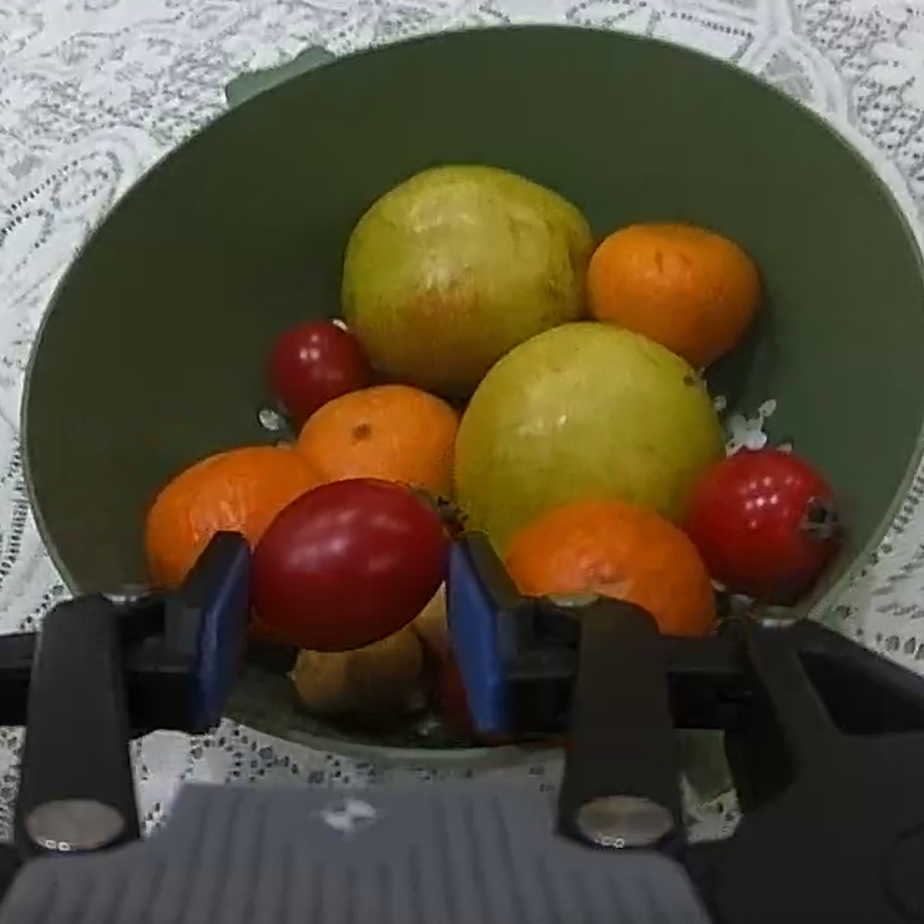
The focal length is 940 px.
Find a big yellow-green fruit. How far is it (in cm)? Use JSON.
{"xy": [465, 262], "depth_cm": 23.0}
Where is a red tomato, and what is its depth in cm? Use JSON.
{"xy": [354, 554], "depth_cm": 13.9}
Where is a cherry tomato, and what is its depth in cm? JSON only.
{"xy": [763, 520], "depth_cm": 15.9}
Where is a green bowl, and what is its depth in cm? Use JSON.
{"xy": [223, 251], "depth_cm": 25.9}
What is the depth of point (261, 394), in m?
0.275
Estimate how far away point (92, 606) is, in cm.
9.4
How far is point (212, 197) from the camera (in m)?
0.254
